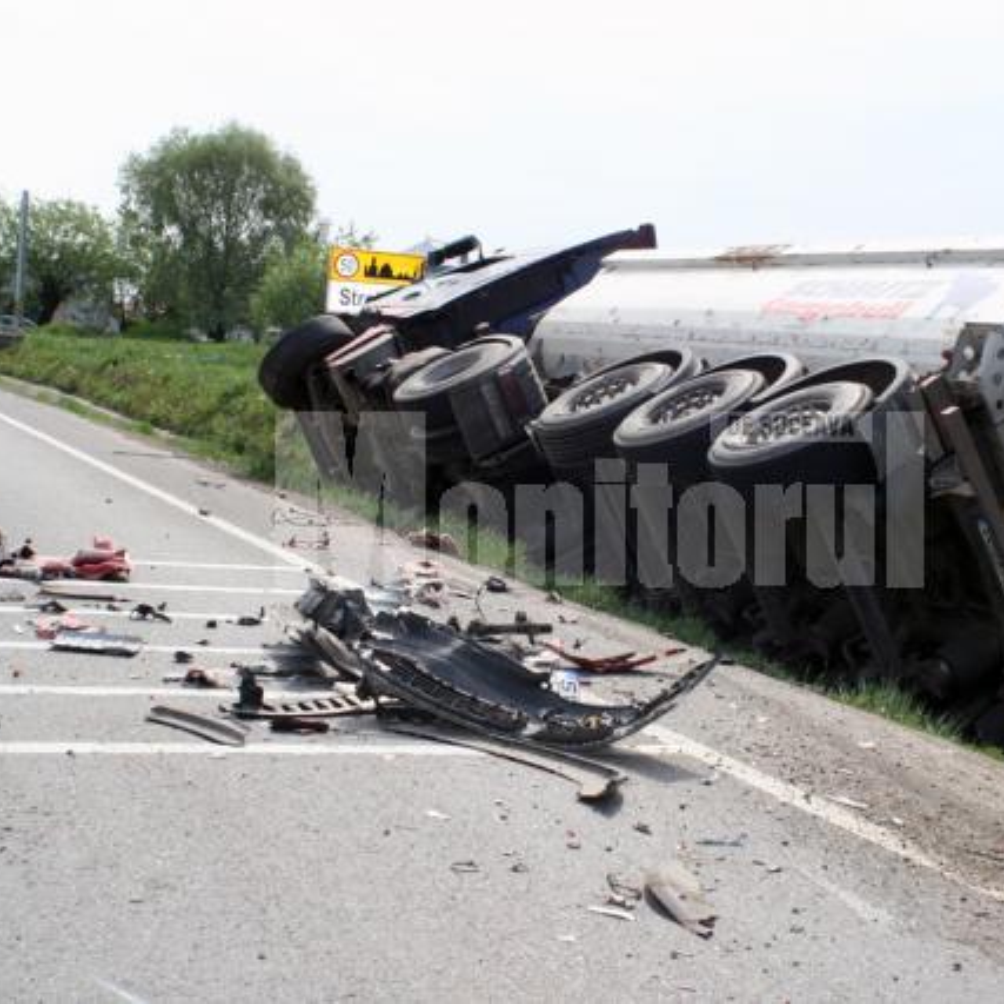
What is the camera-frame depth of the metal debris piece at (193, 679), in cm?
544.5
